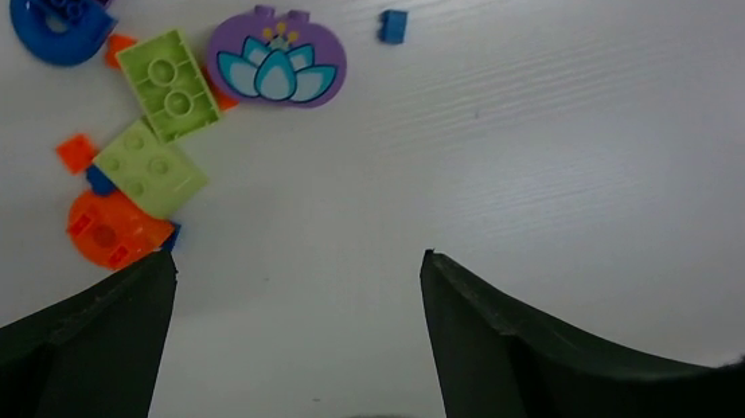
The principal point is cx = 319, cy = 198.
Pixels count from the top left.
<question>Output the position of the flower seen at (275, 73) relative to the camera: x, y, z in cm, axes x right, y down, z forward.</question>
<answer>(-2.0, -5.6, 23.6)</answer>
